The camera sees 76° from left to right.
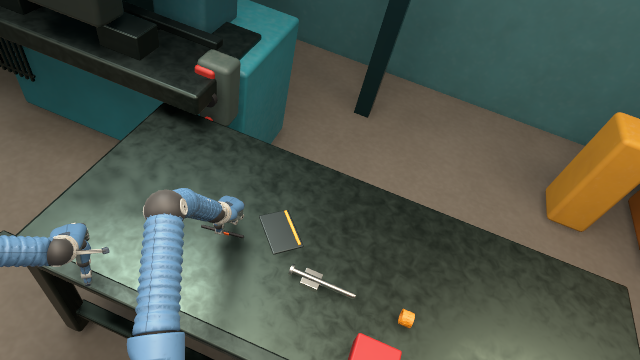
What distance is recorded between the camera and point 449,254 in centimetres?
203.1

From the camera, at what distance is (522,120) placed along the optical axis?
444.6 centimetres

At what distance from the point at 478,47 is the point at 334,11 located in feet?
4.980

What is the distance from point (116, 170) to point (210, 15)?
1068 millimetres

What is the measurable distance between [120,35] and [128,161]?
664mm

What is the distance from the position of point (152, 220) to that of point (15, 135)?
276.8 centimetres

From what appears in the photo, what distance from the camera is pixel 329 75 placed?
4.367m

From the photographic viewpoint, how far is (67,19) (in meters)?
2.329

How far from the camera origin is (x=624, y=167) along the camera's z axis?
2972mm

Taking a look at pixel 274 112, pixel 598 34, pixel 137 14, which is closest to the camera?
pixel 137 14

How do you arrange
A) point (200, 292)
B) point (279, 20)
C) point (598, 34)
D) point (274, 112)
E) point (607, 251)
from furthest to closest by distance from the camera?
point (598, 34) → point (607, 251) → point (274, 112) → point (279, 20) → point (200, 292)

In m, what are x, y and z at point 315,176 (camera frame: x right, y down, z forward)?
(-0.024, -0.019, 2.207)

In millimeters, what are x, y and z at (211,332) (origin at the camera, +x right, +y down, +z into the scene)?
(-404, 568, 1533)

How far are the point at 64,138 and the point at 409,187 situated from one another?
2.756m

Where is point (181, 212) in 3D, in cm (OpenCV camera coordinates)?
(-37.1, 8.7, 110.3)

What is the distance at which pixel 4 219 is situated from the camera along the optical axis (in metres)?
2.621

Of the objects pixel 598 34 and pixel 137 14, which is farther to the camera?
pixel 598 34

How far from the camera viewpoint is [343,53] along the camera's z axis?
4643mm

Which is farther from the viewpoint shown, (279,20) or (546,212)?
(546,212)

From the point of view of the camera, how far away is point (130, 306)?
1542mm

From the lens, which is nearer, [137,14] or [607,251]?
[137,14]

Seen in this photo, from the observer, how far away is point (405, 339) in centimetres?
169.9

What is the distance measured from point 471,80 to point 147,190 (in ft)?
11.726
